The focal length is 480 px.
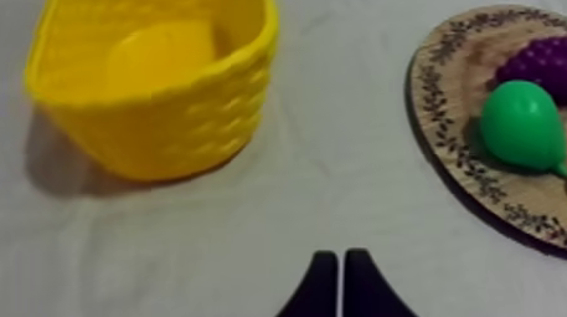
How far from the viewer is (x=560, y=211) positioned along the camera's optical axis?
13.03 inches

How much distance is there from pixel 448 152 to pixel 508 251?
95 millimetres

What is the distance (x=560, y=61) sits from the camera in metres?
0.38

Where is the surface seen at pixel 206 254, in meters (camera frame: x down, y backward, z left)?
(0.070, -0.345, 0.057)

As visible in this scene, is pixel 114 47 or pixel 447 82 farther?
pixel 114 47

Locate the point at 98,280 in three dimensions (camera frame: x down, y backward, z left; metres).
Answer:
(0.091, -0.335, 0.141)

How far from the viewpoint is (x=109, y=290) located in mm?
330

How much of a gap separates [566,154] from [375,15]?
0.26m

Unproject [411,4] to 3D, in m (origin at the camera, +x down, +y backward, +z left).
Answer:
(-0.177, -0.516, -0.144)

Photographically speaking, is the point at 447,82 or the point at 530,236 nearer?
the point at 530,236

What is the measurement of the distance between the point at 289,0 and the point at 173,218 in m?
0.30

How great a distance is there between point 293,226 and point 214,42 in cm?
22.5

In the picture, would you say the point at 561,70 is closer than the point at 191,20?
Yes

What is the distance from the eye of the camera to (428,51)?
447mm

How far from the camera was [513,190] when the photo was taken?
13.66 inches

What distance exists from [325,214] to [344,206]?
0.01 meters

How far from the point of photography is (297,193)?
372 mm

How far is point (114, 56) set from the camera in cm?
46.7

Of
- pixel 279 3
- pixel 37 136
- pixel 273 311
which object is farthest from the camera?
pixel 279 3

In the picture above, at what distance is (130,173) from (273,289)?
142 mm

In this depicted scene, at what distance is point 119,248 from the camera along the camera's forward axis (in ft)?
1.15

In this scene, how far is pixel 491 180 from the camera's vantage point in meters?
0.35

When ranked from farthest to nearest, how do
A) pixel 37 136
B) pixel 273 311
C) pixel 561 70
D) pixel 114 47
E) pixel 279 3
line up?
pixel 279 3 → pixel 114 47 → pixel 37 136 → pixel 561 70 → pixel 273 311
